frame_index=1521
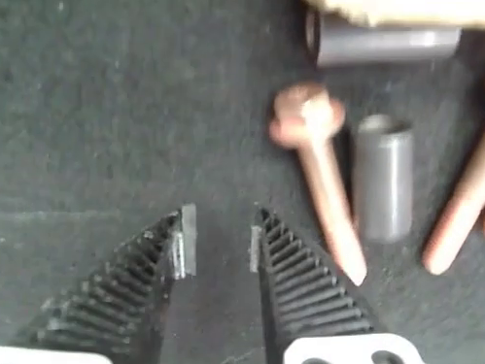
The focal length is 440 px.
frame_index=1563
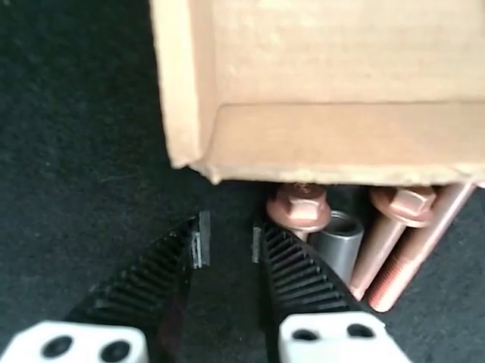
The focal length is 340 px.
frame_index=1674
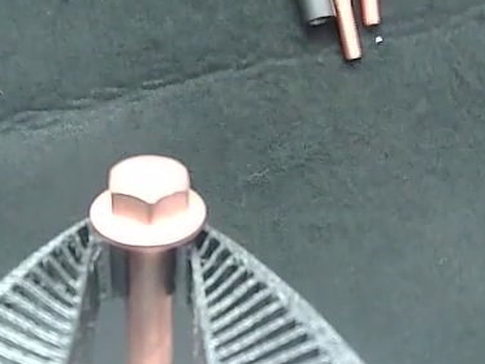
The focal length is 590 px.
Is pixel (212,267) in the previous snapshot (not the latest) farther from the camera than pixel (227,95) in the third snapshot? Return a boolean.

false

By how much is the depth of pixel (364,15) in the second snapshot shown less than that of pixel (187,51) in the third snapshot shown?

22.2 centimetres

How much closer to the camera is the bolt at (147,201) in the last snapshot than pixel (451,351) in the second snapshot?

5.3 centimetres

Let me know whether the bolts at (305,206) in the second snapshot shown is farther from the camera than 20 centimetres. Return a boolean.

false

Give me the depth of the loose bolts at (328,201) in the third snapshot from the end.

12.8 centimetres

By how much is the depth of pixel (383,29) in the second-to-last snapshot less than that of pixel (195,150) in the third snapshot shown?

21.9 centimetres

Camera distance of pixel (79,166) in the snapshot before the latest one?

12.6 centimetres

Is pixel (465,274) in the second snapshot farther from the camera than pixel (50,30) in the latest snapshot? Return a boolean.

false

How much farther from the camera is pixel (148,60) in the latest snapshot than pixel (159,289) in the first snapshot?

21.2 centimetres

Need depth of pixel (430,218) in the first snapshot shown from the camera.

14.0 centimetres

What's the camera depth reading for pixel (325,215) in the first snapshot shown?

13.2 centimetres

